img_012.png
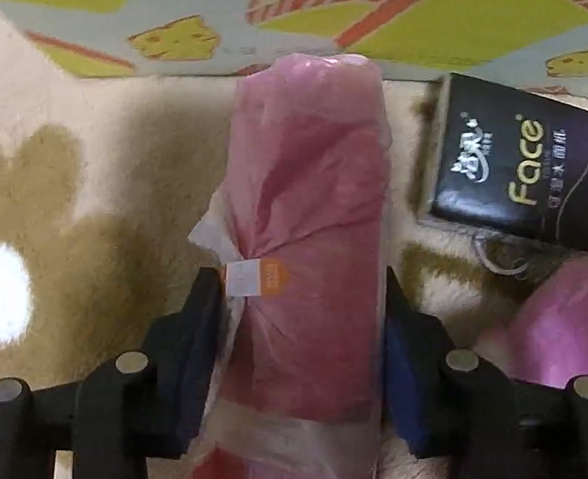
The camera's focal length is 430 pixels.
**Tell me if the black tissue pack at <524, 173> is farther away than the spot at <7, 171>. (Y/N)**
N.

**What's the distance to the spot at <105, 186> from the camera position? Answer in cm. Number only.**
13.5

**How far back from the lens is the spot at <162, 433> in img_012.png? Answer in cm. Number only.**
7.0

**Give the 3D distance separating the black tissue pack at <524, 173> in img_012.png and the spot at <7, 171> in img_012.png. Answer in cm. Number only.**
17.8

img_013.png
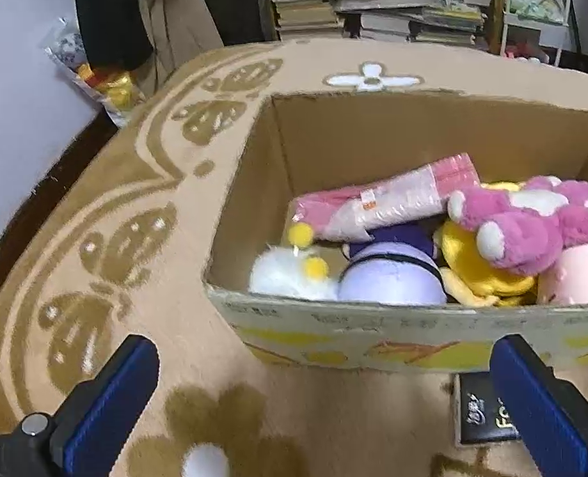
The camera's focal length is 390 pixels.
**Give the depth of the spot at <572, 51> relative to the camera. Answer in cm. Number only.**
106.6

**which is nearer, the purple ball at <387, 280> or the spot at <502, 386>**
spot at <502, 386>

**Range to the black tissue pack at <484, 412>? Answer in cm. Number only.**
19.9

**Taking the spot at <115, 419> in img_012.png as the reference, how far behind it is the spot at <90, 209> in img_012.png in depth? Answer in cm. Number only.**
6.7

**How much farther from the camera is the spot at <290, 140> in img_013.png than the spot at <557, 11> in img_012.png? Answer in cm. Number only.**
19.6

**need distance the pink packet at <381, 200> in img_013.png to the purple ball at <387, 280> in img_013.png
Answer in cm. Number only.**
6.4

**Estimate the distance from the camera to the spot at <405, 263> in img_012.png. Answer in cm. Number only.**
13.3

